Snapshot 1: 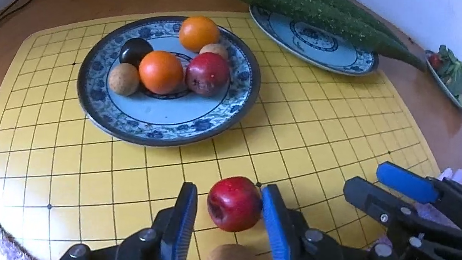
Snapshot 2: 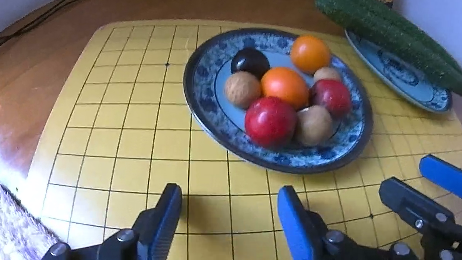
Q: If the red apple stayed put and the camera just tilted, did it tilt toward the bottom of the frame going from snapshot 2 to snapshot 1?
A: No.
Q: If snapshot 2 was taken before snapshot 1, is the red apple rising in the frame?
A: No.
